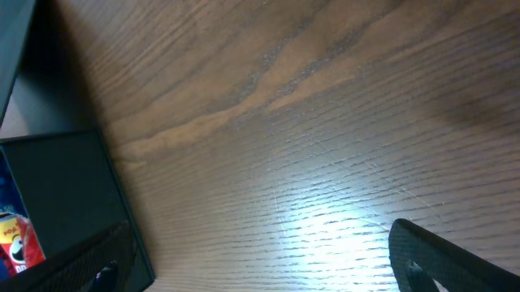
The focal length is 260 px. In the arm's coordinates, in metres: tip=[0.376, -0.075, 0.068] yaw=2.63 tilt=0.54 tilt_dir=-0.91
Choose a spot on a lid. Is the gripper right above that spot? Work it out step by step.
Lid: pixel (15, 20)
Going straight down, the gripper lands at: (321, 175)
Error right in the image ~ -0.368 m
Error up in the image ~ 0.126 m
Image right, in the arm's axes = (cos(yaw), sin(yaw)) = (cos(2.63), sin(2.63)) = (-0.872, 0.490)
Image up, in the arm's axes = (-sin(yaw), cos(yaw)) = (-0.490, -0.872)
Move = error right * image right + error up * image up = -0.368 * (-0.872, 0.490) + 0.126 * (-0.490, -0.872) = (0.259, -0.290) m
Goal = tip + move = (0.376, -0.075) + (0.259, -0.290) = (0.635, -0.365) m
Length of the move = sqrt(0.259**2 + (-0.290)**2) = 0.389 m
Lined up (within 0.02 m)? 0.389 >= 0.02, so no
